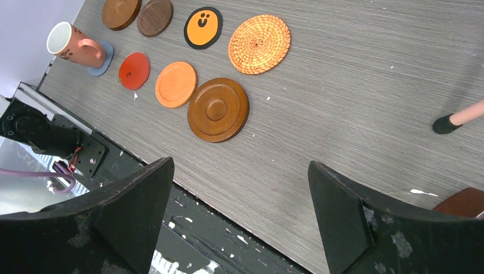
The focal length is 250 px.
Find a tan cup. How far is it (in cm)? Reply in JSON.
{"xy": [69, 44], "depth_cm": 46.4}
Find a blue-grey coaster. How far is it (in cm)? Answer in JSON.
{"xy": [95, 71], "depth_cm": 55.1}
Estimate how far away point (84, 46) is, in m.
0.484
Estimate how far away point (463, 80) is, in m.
0.295
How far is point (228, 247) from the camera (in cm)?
36.1
